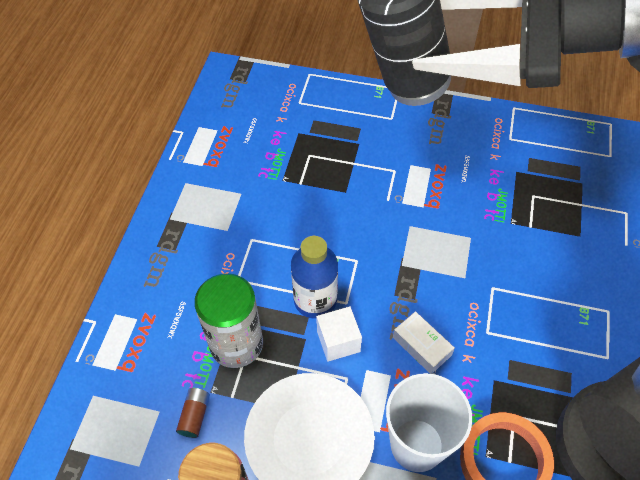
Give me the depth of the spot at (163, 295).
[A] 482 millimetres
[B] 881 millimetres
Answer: B
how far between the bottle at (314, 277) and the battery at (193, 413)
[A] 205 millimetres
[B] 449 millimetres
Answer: A
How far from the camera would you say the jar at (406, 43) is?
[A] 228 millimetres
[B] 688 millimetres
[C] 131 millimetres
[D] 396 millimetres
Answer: B
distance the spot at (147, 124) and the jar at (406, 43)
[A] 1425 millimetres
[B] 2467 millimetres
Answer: A
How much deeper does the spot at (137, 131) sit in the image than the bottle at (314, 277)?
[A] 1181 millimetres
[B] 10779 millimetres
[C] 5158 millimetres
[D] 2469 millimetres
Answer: A
